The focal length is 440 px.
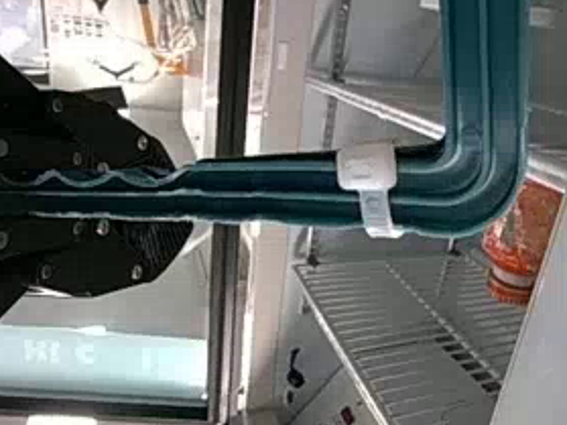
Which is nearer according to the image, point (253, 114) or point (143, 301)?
point (253, 114)

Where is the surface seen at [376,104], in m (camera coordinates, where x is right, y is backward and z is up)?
(0.085, -0.388, 0.097)

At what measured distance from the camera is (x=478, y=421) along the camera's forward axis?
1.383 ft

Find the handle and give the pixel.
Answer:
[488, 161]

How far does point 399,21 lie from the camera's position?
590mm

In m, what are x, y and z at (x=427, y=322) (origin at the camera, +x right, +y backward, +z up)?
(0.194, -0.577, -0.147)

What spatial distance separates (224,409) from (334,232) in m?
0.342

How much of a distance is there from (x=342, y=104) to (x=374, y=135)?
0.253 feet

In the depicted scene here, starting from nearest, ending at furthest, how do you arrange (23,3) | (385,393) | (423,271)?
(385,393), (23,3), (423,271)

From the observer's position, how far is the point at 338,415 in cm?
73.7

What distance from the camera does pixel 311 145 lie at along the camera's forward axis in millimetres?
632

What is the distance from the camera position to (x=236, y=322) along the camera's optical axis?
0.692 meters

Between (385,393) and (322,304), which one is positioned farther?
(322,304)

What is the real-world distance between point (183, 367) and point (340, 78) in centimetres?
54.6

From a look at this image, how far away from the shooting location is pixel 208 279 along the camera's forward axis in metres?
0.724

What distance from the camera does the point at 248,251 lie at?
2.206 feet

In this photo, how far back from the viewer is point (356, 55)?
23.30 inches

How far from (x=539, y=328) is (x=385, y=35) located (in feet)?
1.686
